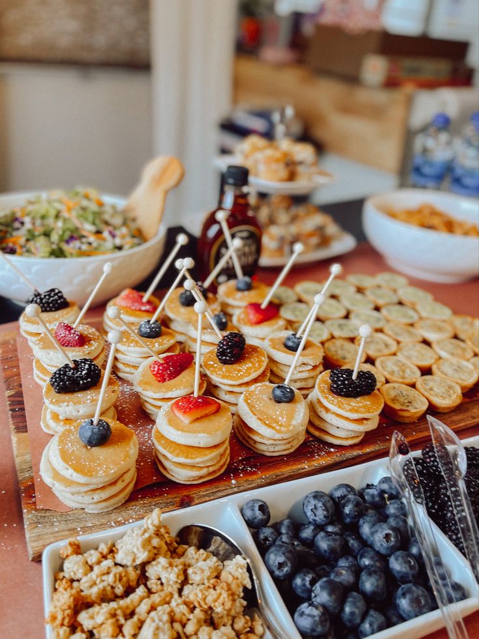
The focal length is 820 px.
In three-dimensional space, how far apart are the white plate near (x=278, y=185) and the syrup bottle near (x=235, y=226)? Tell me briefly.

About 0.189 m, straight-line.

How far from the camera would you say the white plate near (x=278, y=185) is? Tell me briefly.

Looks like 1.286 m.

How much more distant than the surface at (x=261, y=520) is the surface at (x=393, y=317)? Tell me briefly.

The surface at (x=393, y=317) is 0.338 m farther back.

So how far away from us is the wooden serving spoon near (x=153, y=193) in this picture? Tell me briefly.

Estimated at 1.203 m.

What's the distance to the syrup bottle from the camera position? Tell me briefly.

The depth is 1.128 m.

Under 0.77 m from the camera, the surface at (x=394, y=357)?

no

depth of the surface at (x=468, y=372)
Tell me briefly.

1.022 m from the camera.

